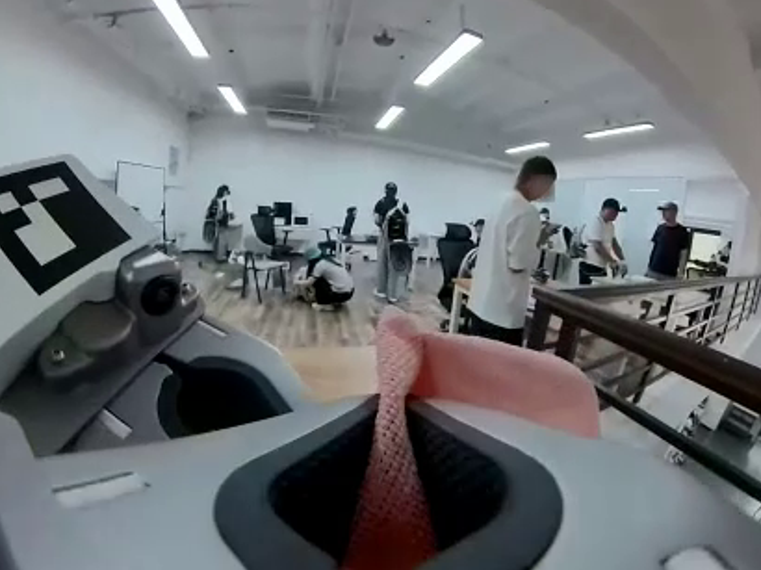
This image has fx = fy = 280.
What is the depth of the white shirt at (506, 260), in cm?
145.1
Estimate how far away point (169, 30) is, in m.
2.466
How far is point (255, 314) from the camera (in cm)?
320.6
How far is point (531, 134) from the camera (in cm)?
594.6
